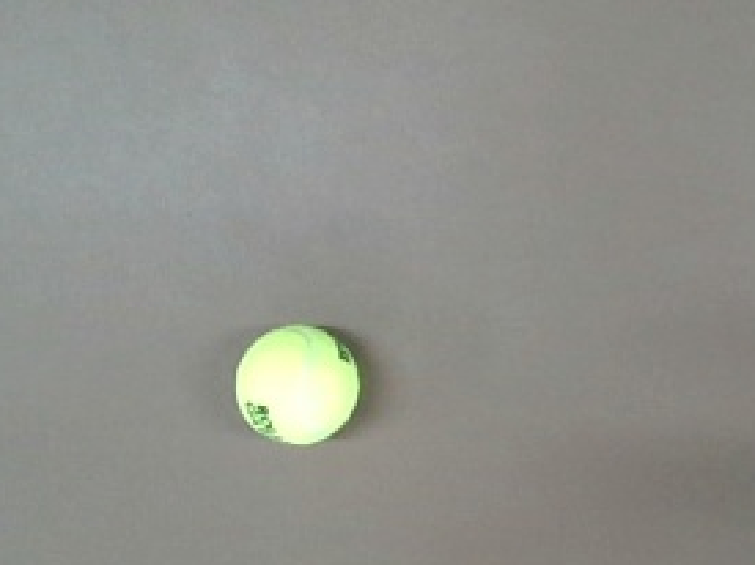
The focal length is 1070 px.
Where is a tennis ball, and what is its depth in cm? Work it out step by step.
Pixel: (297, 382)
Edge pixels: (237, 383), (358, 383)
Apparent size = 358 - 237 = 121 px
Physical size ≈ 6.6 cm
Depth = focal length · physical size / apparent size = 1070 · 6.6 / 121 = 58.4 cm
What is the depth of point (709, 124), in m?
0.62
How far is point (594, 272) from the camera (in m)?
0.63
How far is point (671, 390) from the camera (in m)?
0.64
